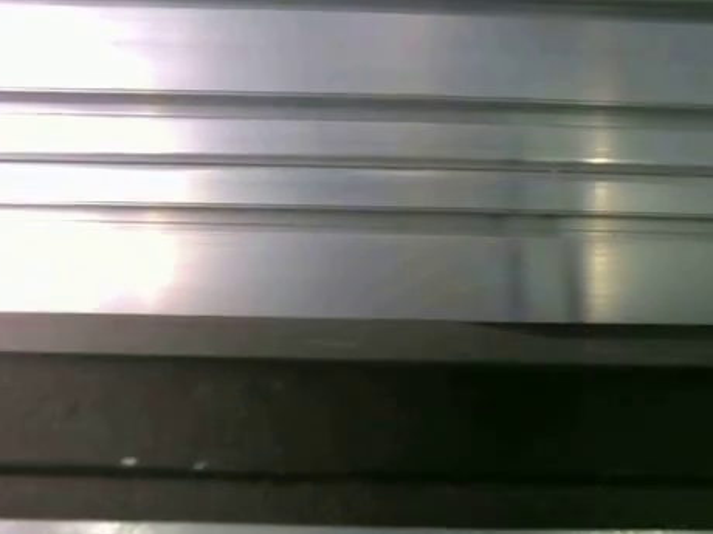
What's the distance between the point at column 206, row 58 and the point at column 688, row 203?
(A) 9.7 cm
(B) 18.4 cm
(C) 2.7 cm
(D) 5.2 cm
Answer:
(B)
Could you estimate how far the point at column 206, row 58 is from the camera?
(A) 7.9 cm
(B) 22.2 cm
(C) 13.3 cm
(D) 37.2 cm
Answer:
(B)
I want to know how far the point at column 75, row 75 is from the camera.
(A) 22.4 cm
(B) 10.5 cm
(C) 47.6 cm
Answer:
(A)
